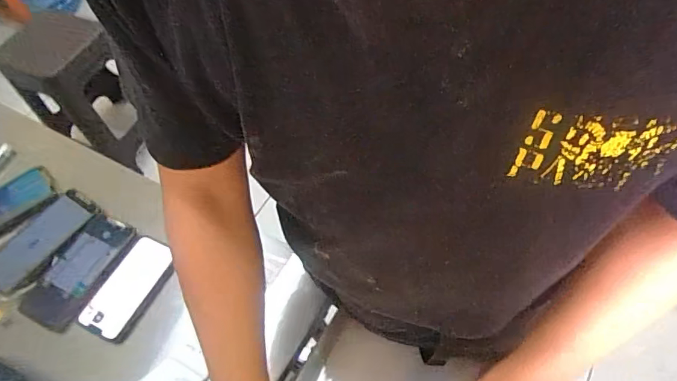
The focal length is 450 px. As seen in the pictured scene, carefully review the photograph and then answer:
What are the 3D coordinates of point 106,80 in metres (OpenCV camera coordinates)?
(-0.869, -0.412, 1.807)

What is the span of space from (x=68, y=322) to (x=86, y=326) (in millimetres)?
34

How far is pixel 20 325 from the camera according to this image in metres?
0.693

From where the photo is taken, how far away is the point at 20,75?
157.0cm

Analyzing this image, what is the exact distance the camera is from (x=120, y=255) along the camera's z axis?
2.298 feet

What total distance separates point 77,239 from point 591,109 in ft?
2.458

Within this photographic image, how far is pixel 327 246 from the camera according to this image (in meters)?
0.405

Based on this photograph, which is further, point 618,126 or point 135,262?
point 135,262

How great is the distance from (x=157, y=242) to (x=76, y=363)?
18.7 centimetres

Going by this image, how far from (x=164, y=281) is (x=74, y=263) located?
0.143 meters

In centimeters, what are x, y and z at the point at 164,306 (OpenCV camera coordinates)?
(-23.8, 16.2, 64.7)

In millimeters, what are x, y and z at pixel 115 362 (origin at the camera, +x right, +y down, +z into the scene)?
(-287, 224, 609)

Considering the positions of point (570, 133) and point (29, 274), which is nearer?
point (570, 133)

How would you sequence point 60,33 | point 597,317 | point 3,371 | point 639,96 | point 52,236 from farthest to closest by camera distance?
1. point 60,33
2. point 52,236
3. point 3,371
4. point 597,317
5. point 639,96

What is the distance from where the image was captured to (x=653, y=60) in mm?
161

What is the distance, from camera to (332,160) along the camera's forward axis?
31.1 centimetres

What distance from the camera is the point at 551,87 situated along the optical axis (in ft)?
0.591

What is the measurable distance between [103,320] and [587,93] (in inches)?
26.36

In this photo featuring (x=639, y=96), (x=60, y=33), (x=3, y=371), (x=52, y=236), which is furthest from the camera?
(x=60, y=33)

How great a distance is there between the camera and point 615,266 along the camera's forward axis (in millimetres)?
339

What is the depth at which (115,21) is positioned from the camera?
315 mm

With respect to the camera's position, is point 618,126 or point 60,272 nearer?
point 618,126

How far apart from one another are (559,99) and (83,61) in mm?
1860
